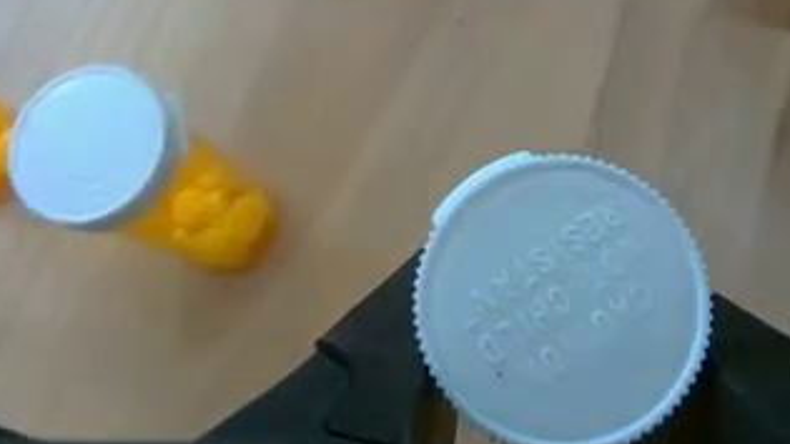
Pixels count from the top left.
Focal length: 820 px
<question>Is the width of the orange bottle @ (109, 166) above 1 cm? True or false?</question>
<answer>true</answer>
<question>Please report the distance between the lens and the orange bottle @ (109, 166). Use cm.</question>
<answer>12.6</answer>
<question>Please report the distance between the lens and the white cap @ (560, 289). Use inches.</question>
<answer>2.8</answer>
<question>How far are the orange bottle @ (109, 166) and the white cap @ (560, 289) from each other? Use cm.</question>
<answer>8.5</answer>
